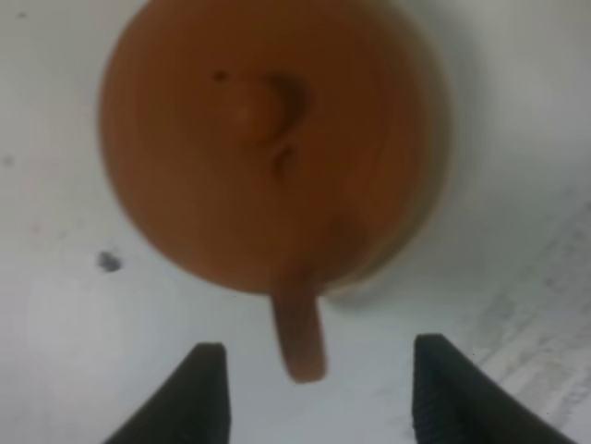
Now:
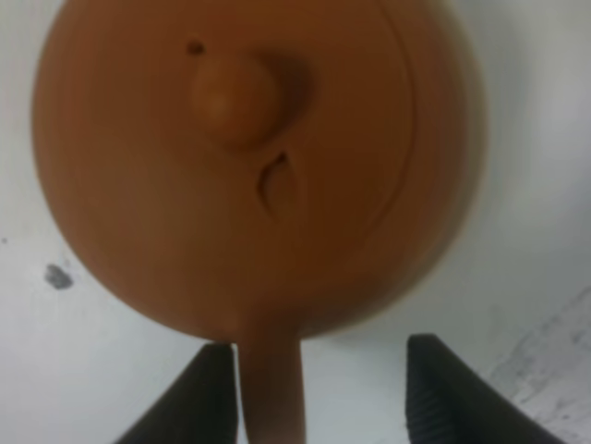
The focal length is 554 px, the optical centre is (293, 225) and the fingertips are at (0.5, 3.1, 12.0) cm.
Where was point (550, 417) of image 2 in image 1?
[535, 351]
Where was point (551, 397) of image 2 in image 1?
[533, 334]
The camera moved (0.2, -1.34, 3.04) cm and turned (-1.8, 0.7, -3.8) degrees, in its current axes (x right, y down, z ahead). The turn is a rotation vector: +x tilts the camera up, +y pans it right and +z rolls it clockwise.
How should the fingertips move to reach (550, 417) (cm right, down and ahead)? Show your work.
Match in image 1: (535, 351)
Lens distortion: small
Without the rotation = (535, 351) rotated by (1.8, -0.7, 3.8) degrees = (517, 348)
Parallax in y = 348 - 417 = -69 px
Pixels from centre = 348 - 225 = 123 px
Depth = (focal length · move down - pixels from centre · move ahead) / parallax = (554 · (-1.34) - 123 · 3.04) / (-69) = (-742.36 - 373.92) / (-69) = -1116.28 / (-69) = 16.2 cm
Right of the camera ≈ 7.4 cm
Down from the camera ≈ 5.5 cm
From the fingertips = (right, down, depth) - fingertips = (7.4, 5.5, 16.2) - (0.5, 3.1, 12.0) = (6.9, 2.4, 4.2) cm
Between the fingers? no
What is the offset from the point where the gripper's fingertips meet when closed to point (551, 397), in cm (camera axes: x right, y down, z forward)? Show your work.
Match in image 1: (533, 334)
Lens distortion: small
Without the rotation = (533, 334) rotated by (1.8, -0.7, 3.8) degrees = (517, 331)
Parallax in y = 331 - 397 = -66 px
Pixels from centre = 331 - 225 = 106 px
Depth = (focal length · move down - pixels from centre · move ahead) / parallax = (554 · (-1.34) - 106 · 3.04) / (-66) = (-742.36 - 322.24) / (-66) = -1064.6 / (-66) = 16.1 cm
Right of the camera = (x - centre x) · depth / focal length = (551 - 293) · 16.1 / 554 = 7.5 cm
Down from the camera = (y - centre y) · depth / focal length = (397 - 225) · 16.1 / 554 = 5.0 cm
From the fingertips = (right, down, depth) - fingertips = (7.5, 5.0, 16.1) - (0.5, 3.1, 12.0) = (7.0, 1.9, 4.1) cm
Between the fingers? no
